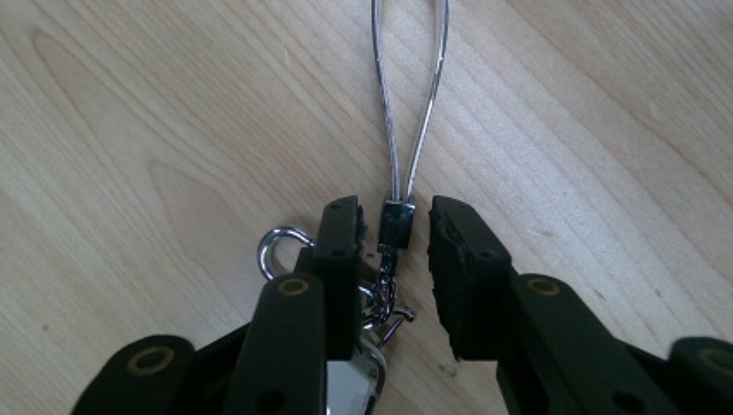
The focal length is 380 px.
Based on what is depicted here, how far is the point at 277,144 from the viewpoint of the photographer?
0.397ft

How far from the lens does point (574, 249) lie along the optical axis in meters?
0.117

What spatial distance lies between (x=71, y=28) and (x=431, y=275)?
143mm

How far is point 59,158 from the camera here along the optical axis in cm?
12.7

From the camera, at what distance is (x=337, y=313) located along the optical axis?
0.074 m

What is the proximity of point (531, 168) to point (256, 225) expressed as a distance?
89 mm

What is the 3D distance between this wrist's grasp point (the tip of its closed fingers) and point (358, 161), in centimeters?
2.5

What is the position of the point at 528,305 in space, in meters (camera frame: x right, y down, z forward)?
(0.030, 0.018, 0.068)

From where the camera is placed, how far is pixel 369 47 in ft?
0.381

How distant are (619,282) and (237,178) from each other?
12.6 centimetres

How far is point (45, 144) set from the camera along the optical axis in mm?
127

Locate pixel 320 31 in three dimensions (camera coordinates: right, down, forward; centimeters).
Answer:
(-1.4, -5.5, 11.7)

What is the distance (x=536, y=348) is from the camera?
0.062 metres

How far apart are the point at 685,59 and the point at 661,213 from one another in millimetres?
46

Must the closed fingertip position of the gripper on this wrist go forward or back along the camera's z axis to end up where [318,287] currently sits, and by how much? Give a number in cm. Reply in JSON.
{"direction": "back", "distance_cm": 4.4}

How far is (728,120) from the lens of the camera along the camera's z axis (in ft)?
0.362

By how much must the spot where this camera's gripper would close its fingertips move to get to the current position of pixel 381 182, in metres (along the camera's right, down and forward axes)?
(-0.004, -0.014, 0.007)

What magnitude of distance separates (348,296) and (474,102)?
0.245 ft

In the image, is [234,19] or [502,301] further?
[234,19]

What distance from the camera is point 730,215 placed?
0.113m

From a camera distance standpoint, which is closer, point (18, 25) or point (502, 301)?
point (502, 301)

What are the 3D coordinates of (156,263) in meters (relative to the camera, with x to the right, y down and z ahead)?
(-0.071, 0.019, 0.127)

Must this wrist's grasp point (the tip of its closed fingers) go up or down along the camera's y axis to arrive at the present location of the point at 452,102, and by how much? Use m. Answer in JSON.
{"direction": "up", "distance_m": 0.039}

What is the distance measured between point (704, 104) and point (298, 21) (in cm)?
12.5
